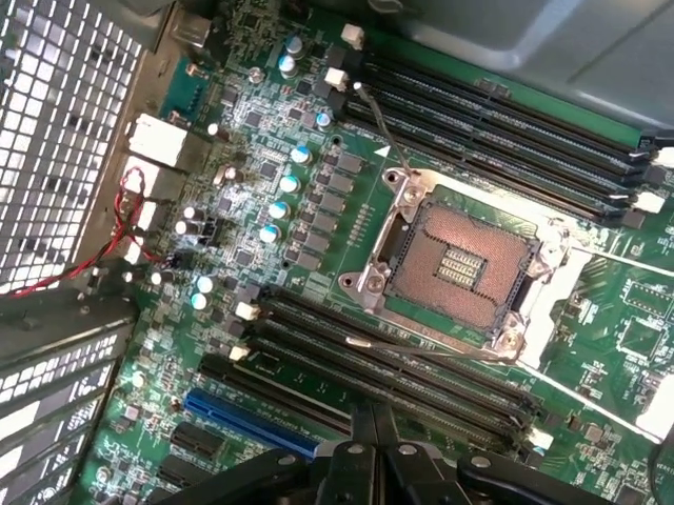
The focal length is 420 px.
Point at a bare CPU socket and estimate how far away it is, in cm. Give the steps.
Location: (464, 257)
Endpoints: (403, 243), (517, 290)
Size in the image = sqrt((517 - 403)^2 + (290 - 243)^2) = 123 px
Actual size ≈ 5.9 cm
Depth = focal length * actual size / size in the image = 420 * 5.9 / 123 = 20.1 cm
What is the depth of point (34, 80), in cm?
13.2
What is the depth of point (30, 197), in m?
0.149
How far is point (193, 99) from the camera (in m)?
0.205
